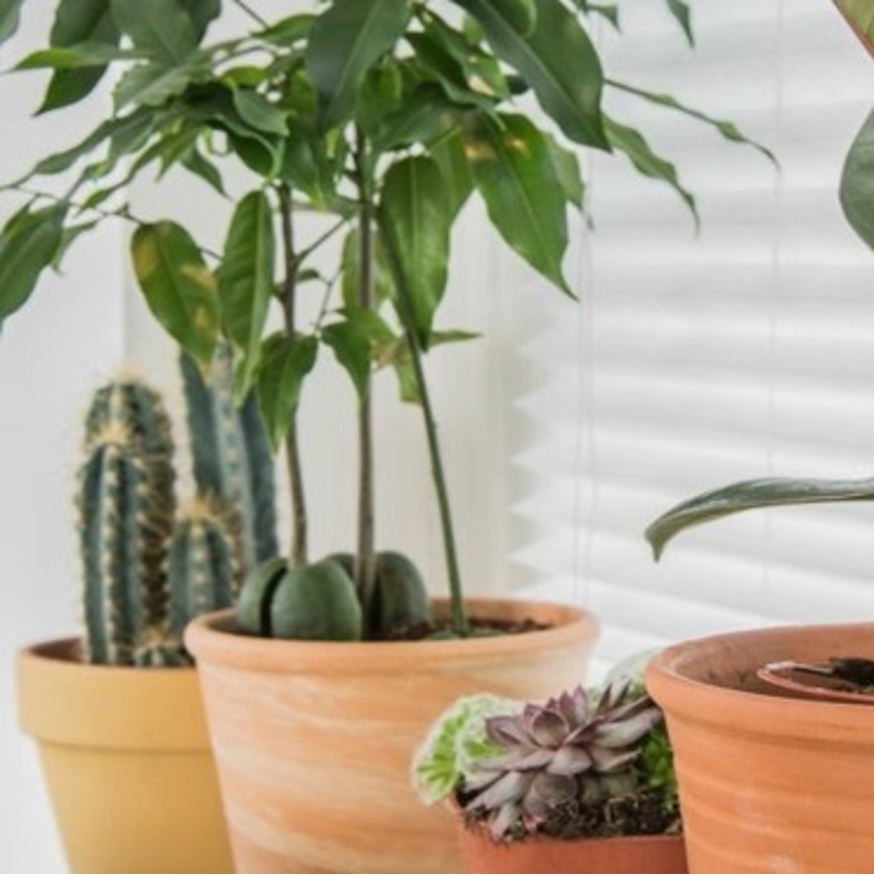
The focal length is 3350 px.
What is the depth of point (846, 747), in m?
0.838
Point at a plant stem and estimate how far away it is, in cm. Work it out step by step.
Position in the image: (364, 395)
Edges: (360, 131), (364, 612)
Span in pixels = √((364 − 360)² + (612 − 131)²) = 481 px
True span ≈ 16.4 cm
Depth = focal length × true span ÷ span in pixels = 3350 × 16.4 ÷ 481 = 114.2 cm
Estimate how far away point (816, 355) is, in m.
1.169
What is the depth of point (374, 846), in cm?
108.2
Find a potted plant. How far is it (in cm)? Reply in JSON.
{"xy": [149, 679], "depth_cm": 119.0}
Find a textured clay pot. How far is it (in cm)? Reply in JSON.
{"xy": [357, 816], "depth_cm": 108.1}
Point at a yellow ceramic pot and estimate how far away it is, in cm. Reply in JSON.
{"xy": [135, 813], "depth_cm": 119.6}
